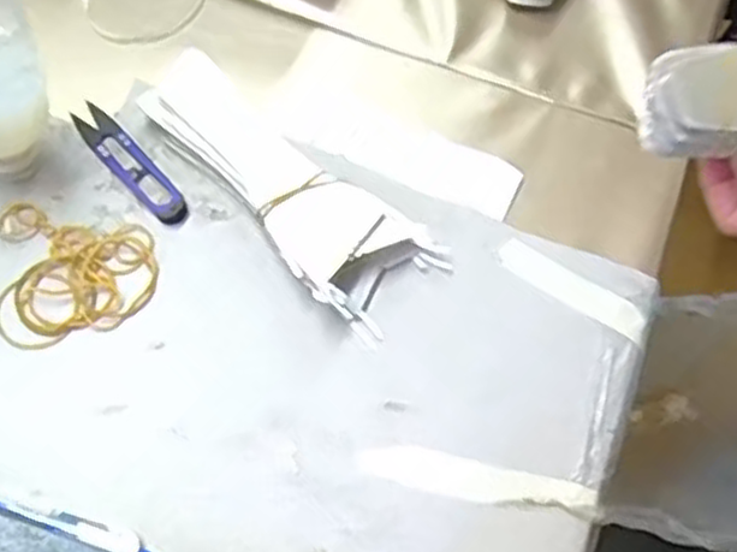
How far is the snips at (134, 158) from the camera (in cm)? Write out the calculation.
Opposite edges: (73, 113), (176, 224)
Physical span ≈ 8.8 cm
Span in pixels = √((176 − 73)² + (224 − 113)²) = 151 px
Focal length ≈ 860 px
Depth = focal length × physical span / span in pixels = 860 × 8.8 / 151 = 50.1 cm
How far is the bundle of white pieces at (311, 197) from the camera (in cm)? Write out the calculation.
Opposite edges: (136, 104), (379, 327)
Physical span ≈ 18.3 cm
Span in pixels = √((379 − 136)² + (327 − 104)²) = 330 px
Depth = focal length × physical span / span in pixels = 860 × 18.3 / 330 = 47.7 cm
